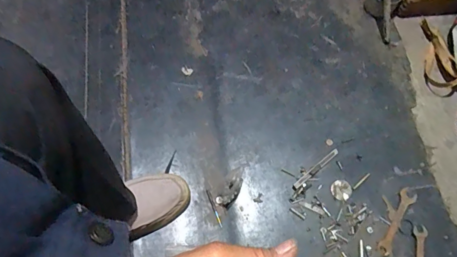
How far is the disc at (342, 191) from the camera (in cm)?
73.0
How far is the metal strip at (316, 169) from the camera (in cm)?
74.2
